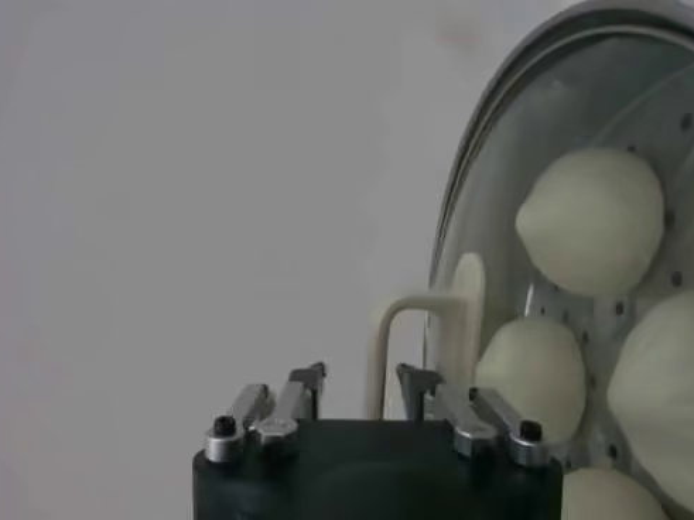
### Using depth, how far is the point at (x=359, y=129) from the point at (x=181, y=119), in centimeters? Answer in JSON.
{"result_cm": 19.6}

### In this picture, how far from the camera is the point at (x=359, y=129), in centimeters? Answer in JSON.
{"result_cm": 52.5}

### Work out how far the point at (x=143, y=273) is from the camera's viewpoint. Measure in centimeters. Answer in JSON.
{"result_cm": 50.6}

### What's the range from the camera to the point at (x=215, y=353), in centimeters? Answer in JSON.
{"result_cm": 51.0}

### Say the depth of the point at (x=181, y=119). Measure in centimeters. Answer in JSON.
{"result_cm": 50.9}

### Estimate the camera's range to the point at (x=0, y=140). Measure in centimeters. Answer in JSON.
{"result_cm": 49.5}

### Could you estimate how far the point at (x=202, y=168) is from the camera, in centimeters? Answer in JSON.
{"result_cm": 51.0}

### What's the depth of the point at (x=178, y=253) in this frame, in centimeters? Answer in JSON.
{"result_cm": 50.8}

